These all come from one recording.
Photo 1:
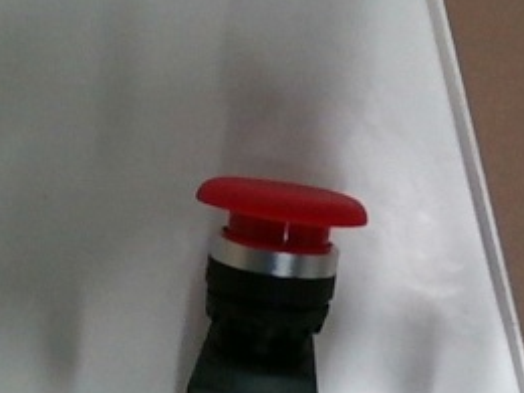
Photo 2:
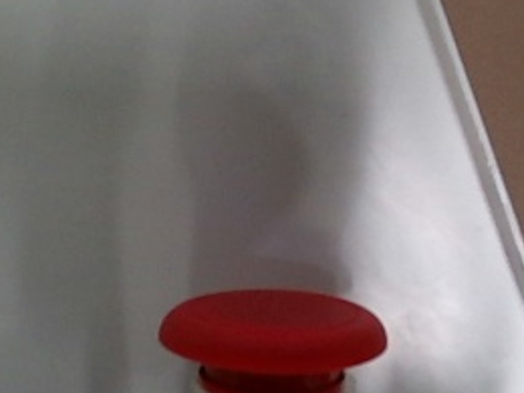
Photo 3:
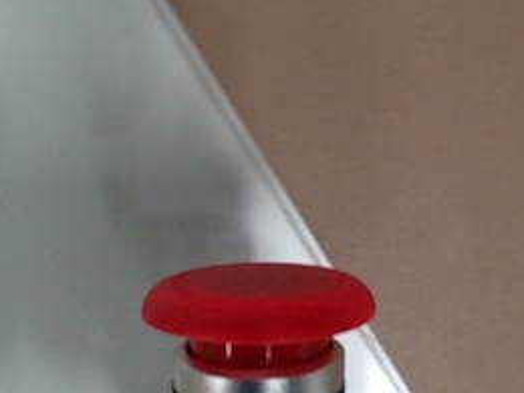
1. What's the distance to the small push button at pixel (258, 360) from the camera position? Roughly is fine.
approx. 13 centimetres
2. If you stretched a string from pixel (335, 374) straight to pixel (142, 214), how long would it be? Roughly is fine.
approx. 18 centimetres
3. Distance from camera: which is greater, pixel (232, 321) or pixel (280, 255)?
pixel (280, 255)
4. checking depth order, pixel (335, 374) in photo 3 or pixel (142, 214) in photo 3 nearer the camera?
pixel (335, 374) in photo 3
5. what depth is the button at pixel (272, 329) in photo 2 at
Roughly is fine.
approx. 13 centimetres
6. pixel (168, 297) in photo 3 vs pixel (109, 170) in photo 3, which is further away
pixel (109, 170) in photo 3
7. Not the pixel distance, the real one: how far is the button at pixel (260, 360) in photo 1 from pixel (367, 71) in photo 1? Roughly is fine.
approx. 9 centimetres
